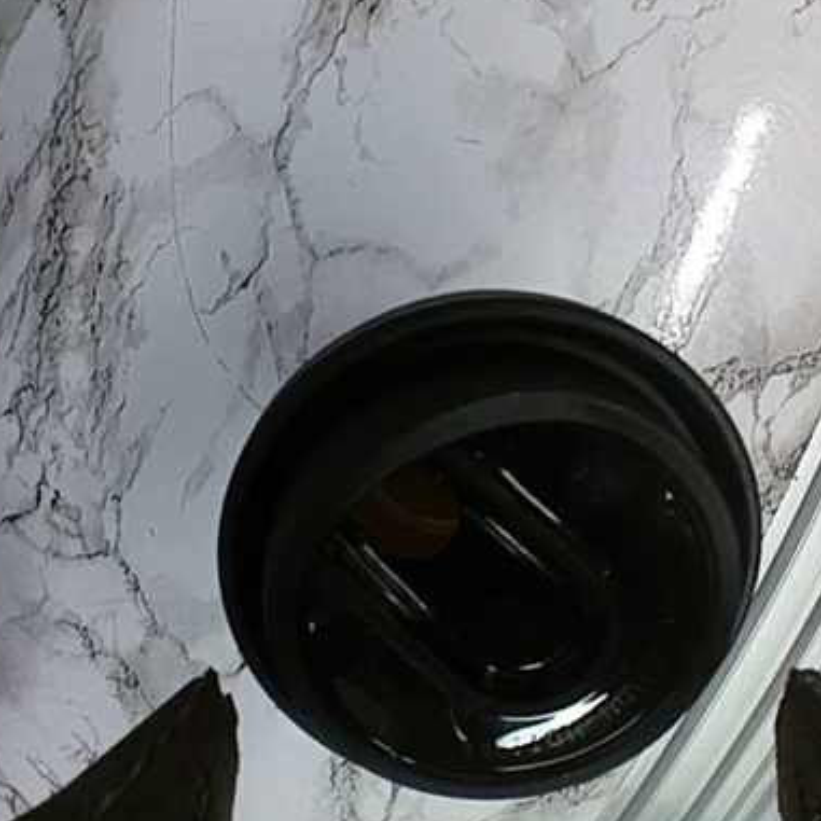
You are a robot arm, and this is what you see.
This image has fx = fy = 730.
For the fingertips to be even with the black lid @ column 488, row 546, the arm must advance 0.016 meters.
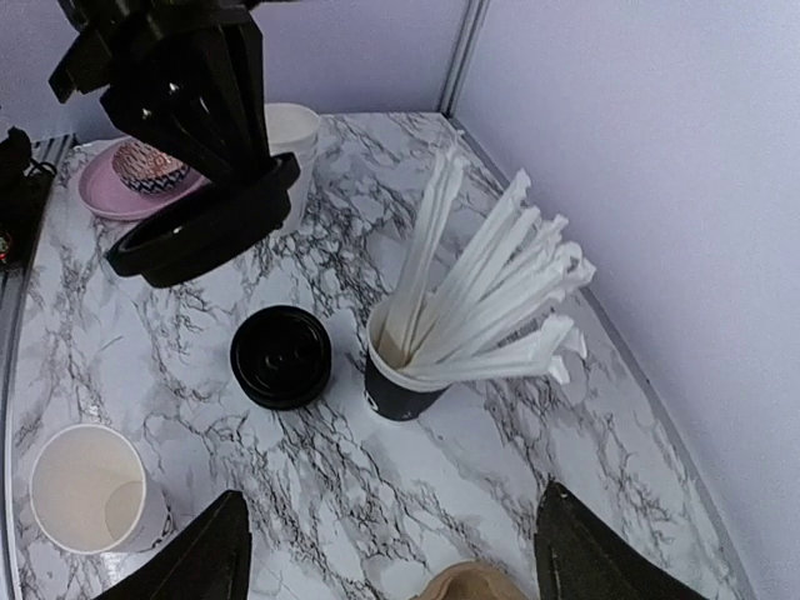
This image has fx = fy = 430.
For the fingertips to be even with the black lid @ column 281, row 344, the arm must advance 0.267 meters.
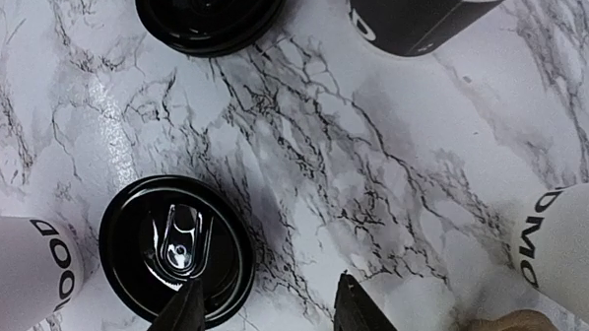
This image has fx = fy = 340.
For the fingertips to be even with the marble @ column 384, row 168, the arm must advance 0.091 meters.
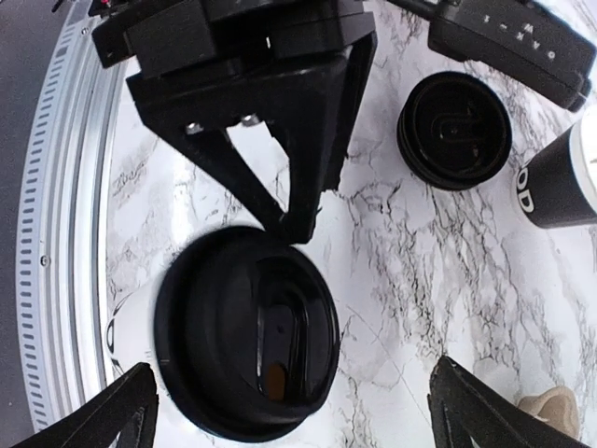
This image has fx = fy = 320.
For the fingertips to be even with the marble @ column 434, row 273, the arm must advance 0.134 meters.
